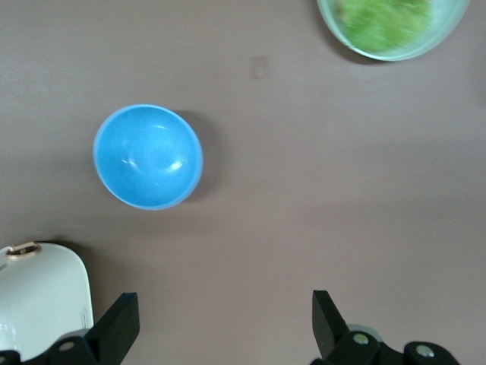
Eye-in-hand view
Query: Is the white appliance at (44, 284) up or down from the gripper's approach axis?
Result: Down.
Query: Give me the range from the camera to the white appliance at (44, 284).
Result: 37.9 centimetres.
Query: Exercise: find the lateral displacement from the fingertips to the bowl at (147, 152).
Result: Left 12.9 centimetres.
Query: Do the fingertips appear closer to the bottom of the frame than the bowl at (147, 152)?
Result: Yes.
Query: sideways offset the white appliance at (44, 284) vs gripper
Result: Left 25.1 centimetres.
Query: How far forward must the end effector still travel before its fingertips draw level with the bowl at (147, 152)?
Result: 26.1 centimetres.
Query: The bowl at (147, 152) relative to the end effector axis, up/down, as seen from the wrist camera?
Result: Up 8.7 centimetres.
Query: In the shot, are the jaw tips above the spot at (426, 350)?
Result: Yes.
